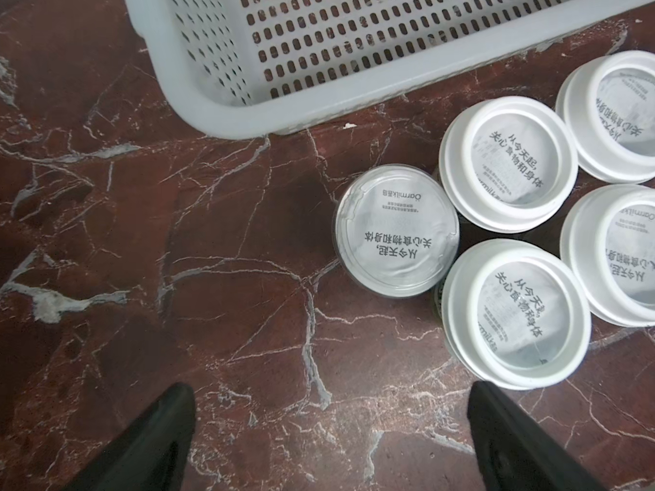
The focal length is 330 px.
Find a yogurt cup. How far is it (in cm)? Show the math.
Position in the image: (397, 227)
Endpoints: (335, 230), (458, 230)
Size in pixels = 458 - 335 = 123 px
True size: about 6.9 cm
Depth = focal length * true size / size in pixels = 330 * 6.9 / 123 = 18.5 cm
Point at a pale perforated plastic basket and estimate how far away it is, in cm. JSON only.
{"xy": [381, 9], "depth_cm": 26.7}
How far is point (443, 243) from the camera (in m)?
0.18
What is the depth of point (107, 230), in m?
0.24
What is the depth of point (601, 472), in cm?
22.3
